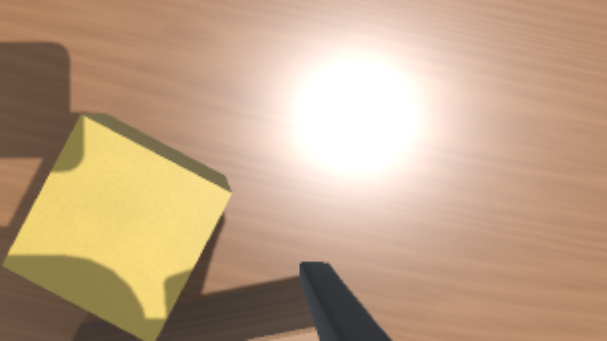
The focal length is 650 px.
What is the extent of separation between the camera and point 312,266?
0.512 feet

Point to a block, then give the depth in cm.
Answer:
[120,225], 18.5 cm

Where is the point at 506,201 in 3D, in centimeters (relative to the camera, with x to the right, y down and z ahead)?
(7.2, 1.0, 25.5)

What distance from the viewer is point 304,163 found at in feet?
0.794

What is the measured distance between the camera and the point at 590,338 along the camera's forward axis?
0.265 m

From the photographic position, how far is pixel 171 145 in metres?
0.234

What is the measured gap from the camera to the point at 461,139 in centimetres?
25.0

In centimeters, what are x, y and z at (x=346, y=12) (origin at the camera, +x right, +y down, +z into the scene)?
(1.5, -5.8, 23.9)

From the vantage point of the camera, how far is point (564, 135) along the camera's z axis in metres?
0.256

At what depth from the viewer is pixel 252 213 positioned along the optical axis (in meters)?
0.241

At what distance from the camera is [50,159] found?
0.227m
